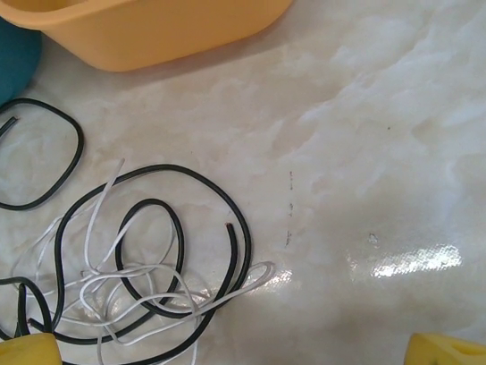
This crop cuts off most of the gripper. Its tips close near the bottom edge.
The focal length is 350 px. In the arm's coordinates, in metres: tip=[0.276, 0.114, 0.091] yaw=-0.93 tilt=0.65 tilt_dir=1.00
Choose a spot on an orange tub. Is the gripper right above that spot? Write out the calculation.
Orange tub: pixel (116, 35)
Spot straight below the gripper: (275, 315)
Error right in the image ≈ -0.066 m
Error up in the image ≈ 0.130 m
Image right, in the arm's axes = (cos(yaw), sin(yaw)) = (cos(-0.93), sin(-0.93)) = (0.598, -0.802)
Image up, in the arm's axes = (-sin(yaw), cos(yaw)) = (0.802, 0.598)
Move = error right × image right + error up × image up = -0.066 × (0.598, -0.802) + 0.130 × (0.802, 0.598) = (0.065, 0.131) m
New position = tip + move = (0.276, 0.114) + (0.065, 0.131) = (0.341, 0.245) m
Distance to move = √(0.065² + 0.131²) = 0.146 m
Lined up (within 0.02 m)? 0.146 ≥ 0.02, so no
